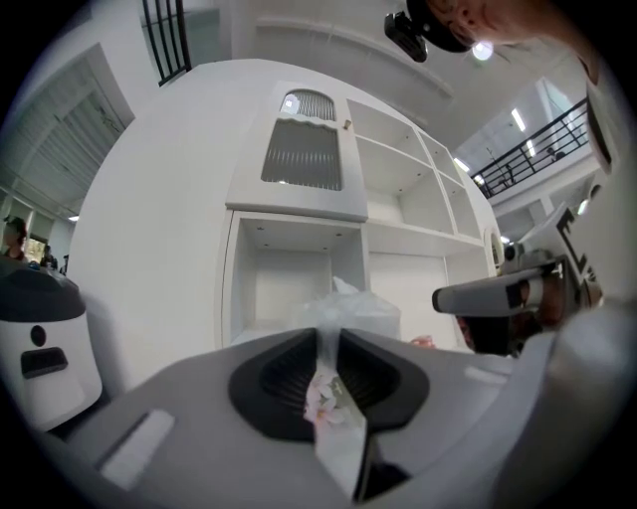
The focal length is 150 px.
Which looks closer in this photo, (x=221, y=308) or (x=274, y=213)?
(x=221, y=308)

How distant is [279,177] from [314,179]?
0.251ft

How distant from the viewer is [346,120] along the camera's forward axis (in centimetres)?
36.9

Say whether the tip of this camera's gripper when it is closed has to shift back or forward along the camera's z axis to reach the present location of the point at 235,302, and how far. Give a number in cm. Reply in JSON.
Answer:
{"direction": "forward", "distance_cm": 14.4}

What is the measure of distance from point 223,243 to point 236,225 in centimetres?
4.2

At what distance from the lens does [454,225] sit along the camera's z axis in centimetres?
45.3

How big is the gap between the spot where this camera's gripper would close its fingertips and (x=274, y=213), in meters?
0.246

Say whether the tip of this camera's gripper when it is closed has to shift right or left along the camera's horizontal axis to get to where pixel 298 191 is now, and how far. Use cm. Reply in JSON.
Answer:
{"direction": "left", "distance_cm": 5.5}

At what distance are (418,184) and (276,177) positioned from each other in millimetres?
651

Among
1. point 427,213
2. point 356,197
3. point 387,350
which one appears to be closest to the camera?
point 387,350

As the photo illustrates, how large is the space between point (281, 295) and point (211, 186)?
20.09 inches

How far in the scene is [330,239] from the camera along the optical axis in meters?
0.398

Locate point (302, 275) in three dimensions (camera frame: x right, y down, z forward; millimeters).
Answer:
(-66, 74, 516)

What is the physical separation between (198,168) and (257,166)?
480mm

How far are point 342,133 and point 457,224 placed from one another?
29.51 inches

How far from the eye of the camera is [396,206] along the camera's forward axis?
2.345 feet

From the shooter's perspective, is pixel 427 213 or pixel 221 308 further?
pixel 427 213

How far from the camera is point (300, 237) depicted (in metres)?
0.383

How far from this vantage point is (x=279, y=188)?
28.5 cm

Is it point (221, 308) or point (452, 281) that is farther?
point (452, 281)

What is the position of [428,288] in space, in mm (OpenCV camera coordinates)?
(541, 173, 654)

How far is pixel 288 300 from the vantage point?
1.594ft

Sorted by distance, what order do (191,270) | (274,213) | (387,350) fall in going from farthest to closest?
1. (191,270)
2. (274,213)
3. (387,350)

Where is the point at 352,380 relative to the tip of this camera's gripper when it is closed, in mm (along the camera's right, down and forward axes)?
(13, 28, -31)

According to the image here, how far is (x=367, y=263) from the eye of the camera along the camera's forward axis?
315 mm

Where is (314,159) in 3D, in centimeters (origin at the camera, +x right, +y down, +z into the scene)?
(-1.7, -23.2, 32.9)

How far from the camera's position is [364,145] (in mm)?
446
